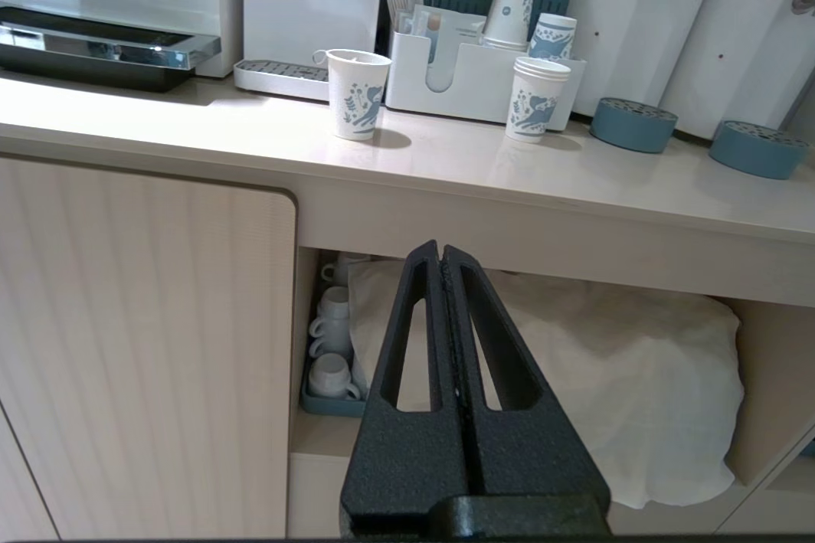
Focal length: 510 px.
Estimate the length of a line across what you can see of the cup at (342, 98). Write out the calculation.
True span ≈ 10.3 cm
Opposite edges: (335, 134), (353, 49)
Span in the image = √((353 - 335)² + (134 - 49)²) = 87 px
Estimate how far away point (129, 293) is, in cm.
60.0
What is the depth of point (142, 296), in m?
0.602
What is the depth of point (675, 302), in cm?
91.7
